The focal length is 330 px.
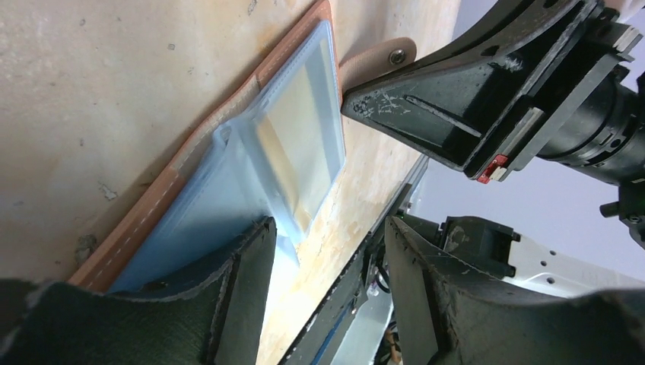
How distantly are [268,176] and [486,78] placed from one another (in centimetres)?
12.8

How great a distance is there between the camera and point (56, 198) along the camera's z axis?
0.231ft

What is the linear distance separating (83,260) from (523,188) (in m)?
0.738

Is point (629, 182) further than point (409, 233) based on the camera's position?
Yes

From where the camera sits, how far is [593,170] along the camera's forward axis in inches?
8.27

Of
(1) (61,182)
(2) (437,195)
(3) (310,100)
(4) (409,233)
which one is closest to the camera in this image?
(1) (61,182)

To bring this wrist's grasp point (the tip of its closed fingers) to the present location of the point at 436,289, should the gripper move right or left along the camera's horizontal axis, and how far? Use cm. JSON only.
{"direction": "right", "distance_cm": 2.6}

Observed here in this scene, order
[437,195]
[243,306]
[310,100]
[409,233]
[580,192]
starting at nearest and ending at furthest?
[243,306] → [409,233] → [310,100] → [580,192] → [437,195]

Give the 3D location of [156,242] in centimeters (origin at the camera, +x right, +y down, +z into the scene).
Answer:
(-4.8, 1.7, 9.2)

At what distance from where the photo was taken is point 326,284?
28.1cm

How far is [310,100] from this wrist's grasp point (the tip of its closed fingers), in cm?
5.8

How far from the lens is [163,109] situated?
0.089 metres

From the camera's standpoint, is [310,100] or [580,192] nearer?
[310,100]

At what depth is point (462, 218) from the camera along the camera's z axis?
0.416 m

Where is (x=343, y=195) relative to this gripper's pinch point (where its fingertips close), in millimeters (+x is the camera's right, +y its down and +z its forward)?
(12, -9, 104)

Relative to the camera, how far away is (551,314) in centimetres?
4.3

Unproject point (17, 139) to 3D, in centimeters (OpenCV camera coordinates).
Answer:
(-5.9, -0.8, 6.1)

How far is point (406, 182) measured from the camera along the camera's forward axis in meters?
0.527

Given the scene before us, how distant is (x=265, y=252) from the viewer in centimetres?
12.8

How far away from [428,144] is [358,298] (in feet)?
0.817

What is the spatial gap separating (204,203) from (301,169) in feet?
0.205

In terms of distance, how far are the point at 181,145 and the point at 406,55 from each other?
0.481 feet

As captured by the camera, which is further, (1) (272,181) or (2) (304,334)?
(2) (304,334)

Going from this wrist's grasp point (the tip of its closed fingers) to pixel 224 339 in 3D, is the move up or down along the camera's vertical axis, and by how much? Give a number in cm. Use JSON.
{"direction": "down", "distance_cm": 1.9}

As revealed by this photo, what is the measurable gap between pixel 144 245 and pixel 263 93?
2.54 inches

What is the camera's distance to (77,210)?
0.075 metres

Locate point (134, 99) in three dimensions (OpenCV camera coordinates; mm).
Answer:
(-48, -20, 80)
